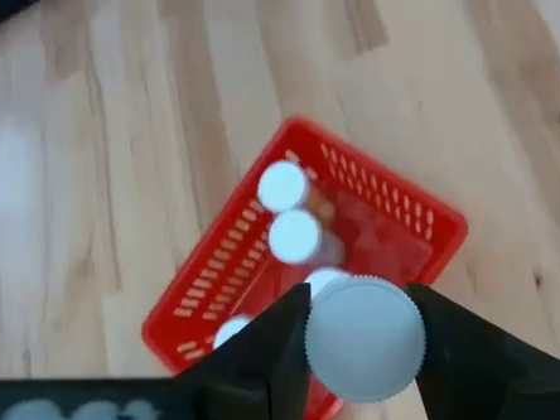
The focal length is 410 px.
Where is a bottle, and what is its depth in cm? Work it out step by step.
Location: (304, 245)
Endpoints: (305, 211), (305, 264)
Size in pixels = 264 - 211 = 53 px
True size: about 2.7 cm
Distance from the camera = focal length * true size / size in pixels = 410 * 2.7 / 53 = 20.9 cm
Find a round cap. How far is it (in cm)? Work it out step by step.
Location: (366, 338)
Endpoints: (365, 276), (365, 401)
Size in pixels = 401 - 276 = 125 px
True size: about 2.6 cm
Distance from the camera = focal length * true size / size in pixels = 410 * 2.6 / 125 = 8.5 cm
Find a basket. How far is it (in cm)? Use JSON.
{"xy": [400, 228], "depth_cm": 24.6}
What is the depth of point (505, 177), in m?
0.233
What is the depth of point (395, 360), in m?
0.085
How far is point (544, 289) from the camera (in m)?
0.217
